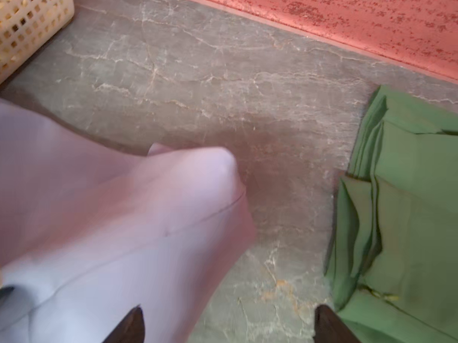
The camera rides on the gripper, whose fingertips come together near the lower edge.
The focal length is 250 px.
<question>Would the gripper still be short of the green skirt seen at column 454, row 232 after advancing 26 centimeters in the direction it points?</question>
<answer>No</answer>
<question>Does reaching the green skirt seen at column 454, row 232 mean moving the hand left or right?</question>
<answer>With respect to the fingers, the green skirt seen at column 454, row 232 is located on the right.</answer>
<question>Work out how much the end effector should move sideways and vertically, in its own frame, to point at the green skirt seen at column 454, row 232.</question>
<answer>The alignment correction needed for the green skirt seen at column 454, row 232 in the gripper's frame is 21.2 centimeters right and 5.8 centimeters down.</answer>
